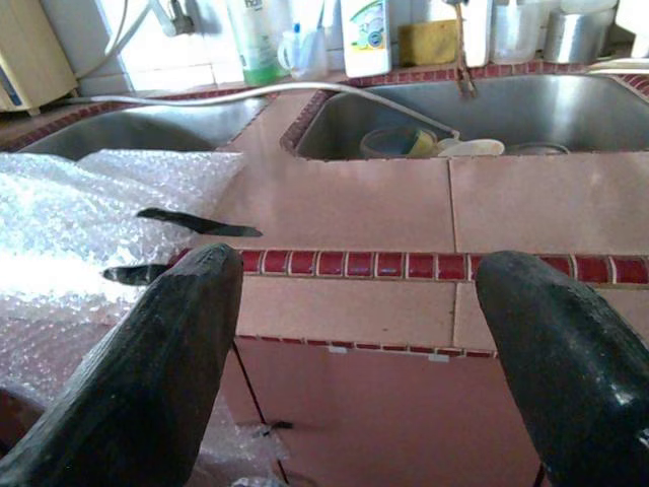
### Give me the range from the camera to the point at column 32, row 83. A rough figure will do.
around 73 cm

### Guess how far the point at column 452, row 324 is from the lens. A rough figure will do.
around 26 cm

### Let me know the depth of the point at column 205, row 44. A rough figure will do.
around 77 cm

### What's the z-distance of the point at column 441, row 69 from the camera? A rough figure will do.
around 64 cm

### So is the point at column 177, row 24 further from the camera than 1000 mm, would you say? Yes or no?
no

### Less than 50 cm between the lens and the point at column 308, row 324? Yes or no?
yes

